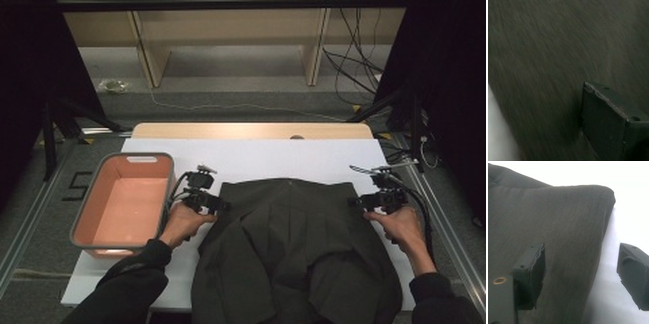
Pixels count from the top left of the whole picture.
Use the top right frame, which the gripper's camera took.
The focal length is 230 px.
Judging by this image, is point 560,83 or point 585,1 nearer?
point 560,83

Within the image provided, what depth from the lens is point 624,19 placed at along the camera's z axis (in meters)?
0.19

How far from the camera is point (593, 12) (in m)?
0.18

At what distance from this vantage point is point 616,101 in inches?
3.62

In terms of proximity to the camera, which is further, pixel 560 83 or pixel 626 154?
pixel 560 83

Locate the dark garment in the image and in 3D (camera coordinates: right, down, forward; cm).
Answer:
(613, 36), at (3.1, -3.2, 17.9)

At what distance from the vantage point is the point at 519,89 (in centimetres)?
12.8

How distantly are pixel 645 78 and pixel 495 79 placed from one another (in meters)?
0.10

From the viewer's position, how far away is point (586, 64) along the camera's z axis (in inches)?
6.20

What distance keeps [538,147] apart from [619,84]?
7.5 cm

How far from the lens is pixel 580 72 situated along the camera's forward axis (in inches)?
5.96

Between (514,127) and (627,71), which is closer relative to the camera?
(514,127)

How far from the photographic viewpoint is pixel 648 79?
17.4cm

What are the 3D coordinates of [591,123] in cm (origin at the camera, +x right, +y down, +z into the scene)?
(0.9, 1.9, 10.5)

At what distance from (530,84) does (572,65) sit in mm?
33

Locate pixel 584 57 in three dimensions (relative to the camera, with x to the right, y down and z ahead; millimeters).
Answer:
(10, -15, 160)

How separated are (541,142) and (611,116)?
1.68 inches

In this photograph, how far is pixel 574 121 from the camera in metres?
0.13
